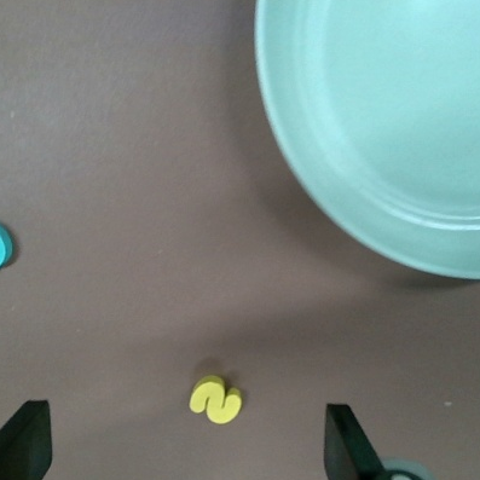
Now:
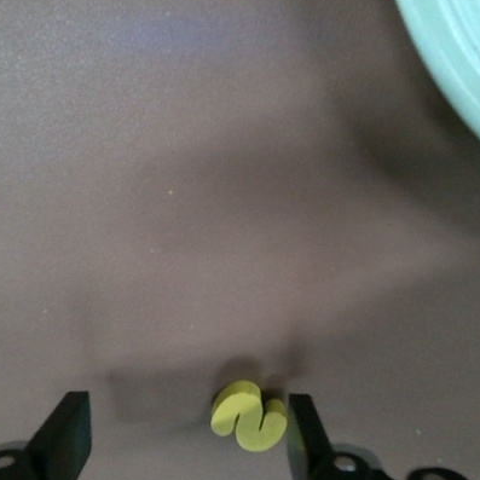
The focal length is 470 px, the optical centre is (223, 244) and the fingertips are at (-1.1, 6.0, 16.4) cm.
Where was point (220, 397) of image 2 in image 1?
[196, 386]
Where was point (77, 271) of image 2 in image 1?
[99, 303]
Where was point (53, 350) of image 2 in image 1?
[83, 357]
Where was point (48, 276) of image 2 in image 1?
[80, 307]
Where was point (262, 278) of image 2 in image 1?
[220, 305]
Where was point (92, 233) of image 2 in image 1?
[109, 279]
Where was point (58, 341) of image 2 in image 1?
[86, 351]
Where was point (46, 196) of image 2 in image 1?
[78, 255]
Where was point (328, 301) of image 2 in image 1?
[264, 319]
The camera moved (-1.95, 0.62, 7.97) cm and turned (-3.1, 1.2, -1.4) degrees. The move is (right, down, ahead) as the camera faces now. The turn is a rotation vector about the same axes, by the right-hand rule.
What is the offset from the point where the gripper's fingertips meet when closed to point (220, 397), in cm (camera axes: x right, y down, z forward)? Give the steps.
Same point in image 1: (196, 386)
Lens distortion: small
Without the rotation = (196, 386) rotated by (3.1, -1.2, 1.4) degrees = (183, 358)
Shift in y = 358 - 397 = -39 px
Pixels from centre = 358 - 244 = 114 px
Depth = (focal length * move down - pixels from centre * move ahead) / shift = (470 * 0.62 - 114 * 7.97) / (-39) = (291.4 - 908.58) / (-39) = -617.18 / (-39) = 15.8 cm
Right of the camera = (x - centre x) * depth / focal length = (220 - 223) * 15.8 / 470 = -0.1 cm
Down from the camera = (y - centre y) * depth / focal length = (397 - 244) * 15.8 / 470 = 5.1 cm
From the fingertips = (right, down, depth) - fingertips = (-0.1, 5.1, 15.8) - (-1.1, 6.0, 16.4) = (1.0, -0.9, -0.6) cm
If I closed now, would that point be between the fingertips? yes
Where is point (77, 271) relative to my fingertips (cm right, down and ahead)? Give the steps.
Same point in image 1: (99, 303)
Lens distortion: small
Without the rotation = (99, 303) rotated by (3.1, -1.2, 1.4) degrees = (88, 274)
Shift in x = 88 - 77 = 11 px
Pixels from centre = 88 - 223 = -135 px
Depth = (focal length * move right - pixels from centre * move ahead) / shift = (470 * (-1.95) - (-135) * 7.97) / 11 = (-916.5 - (-1075.95)) / 11 = 159.45 / 11 = 14.5 cm
Right of the camera = (x - centre x) * depth / focal length = (77 - 223) * 14.5 / 470 = -4.5 cm
Down from the camera = (y - centre y) * depth / focal length = (271 - 244) * 14.5 / 470 = 0.8 cm
From the fingertips = (right, down, depth) - fingertips = (-4.5, 0.8, 14.5) - (-1.1, 6.0, 16.4) = (-3.4, -5.2, -1.9) cm
If I closed now, would that point be between the fingertips? no
